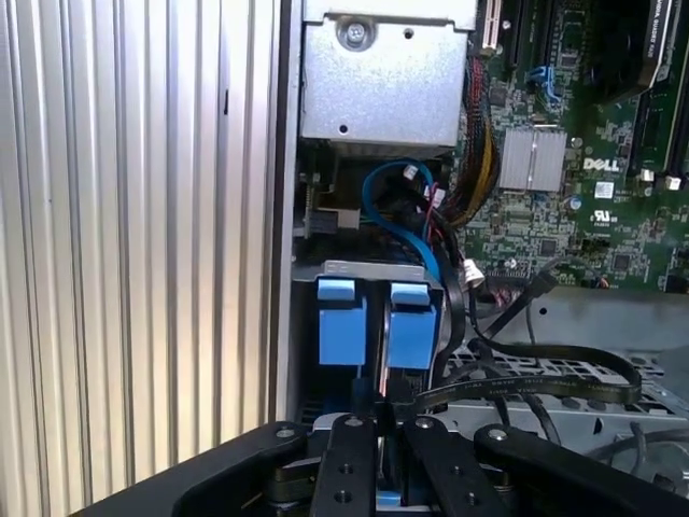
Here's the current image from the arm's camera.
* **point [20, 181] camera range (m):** 0.335
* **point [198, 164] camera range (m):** 0.335
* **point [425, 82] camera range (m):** 0.164
